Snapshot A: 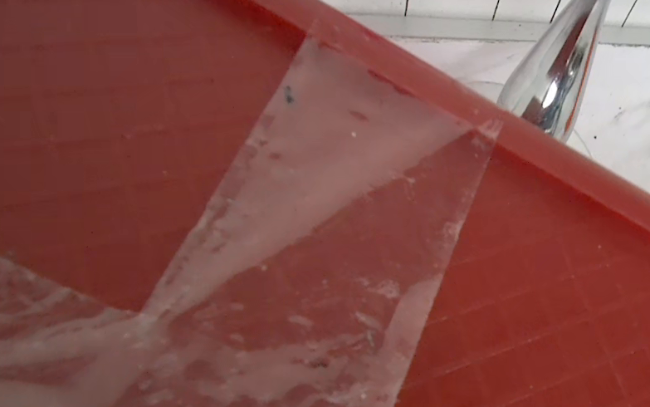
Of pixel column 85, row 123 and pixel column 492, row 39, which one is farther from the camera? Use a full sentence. When pixel column 492, row 39 and pixel column 85, row 123 are compared by camera distance, the farther is pixel column 492, row 39.
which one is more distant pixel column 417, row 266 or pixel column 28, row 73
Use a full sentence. Of pixel column 417, row 266 and pixel column 28, row 73, the camera is farther from pixel column 28, row 73.
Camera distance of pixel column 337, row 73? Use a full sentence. The camera is separated from pixel column 337, row 73 by 13.1 cm.
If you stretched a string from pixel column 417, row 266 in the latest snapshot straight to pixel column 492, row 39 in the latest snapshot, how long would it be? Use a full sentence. The distance of pixel column 417, row 266 in the latest snapshot from pixel column 492, row 39 in the latest snapshot is about 40.7 cm.
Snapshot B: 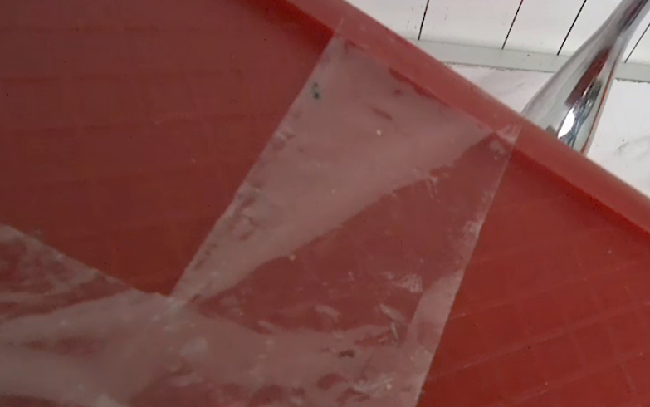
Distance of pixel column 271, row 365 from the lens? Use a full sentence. Pixel column 271, row 365 has a depth from the camera of 10.6 cm.
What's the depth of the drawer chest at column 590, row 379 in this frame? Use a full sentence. Relative to the camera, the drawer chest at column 590, row 379 sits at a depth of 10.8 cm.
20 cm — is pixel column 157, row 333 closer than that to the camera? Yes
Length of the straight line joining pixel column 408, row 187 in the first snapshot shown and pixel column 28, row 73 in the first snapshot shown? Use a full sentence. The straight-line distance between pixel column 408, row 187 in the first snapshot shown and pixel column 28, row 73 in the first snapshot shown is 7.5 cm.
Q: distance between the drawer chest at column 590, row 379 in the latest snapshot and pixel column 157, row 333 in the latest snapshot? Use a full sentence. A string stretched from the drawer chest at column 590, row 379 in the latest snapshot to pixel column 157, row 333 in the latest snapshot would measure 8.6 cm.
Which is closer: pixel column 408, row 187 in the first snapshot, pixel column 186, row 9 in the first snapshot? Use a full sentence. Of pixel column 408, row 187 in the first snapshot and pixel column 186, row 9 in the first snapshot, the camera is closer to pixel column 408, row 187 in the first snapshot.
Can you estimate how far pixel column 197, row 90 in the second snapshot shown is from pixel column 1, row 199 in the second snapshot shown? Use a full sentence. Pixel column 197, row 90 in the second snapshot shown lies at a distance from pixel column 1, row 199 in the second snapshot shown of about 4.1 cm.
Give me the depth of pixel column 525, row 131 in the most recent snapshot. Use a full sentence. From where the picture was taken, pixel column 525, row 131 in the most recent snapshot is about 13.8 cm away.
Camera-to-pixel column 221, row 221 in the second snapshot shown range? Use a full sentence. As far as I can tell, pixel column 221, row 221 in the second snapshot shown is 12.1 cm from the camera.
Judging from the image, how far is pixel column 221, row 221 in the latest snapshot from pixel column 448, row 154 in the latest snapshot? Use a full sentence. The actual distance between pixel column 221, row 221 in the latest snapshot and pixel column 448, row 154 in the latest snapshot is close to 5.2 cm.
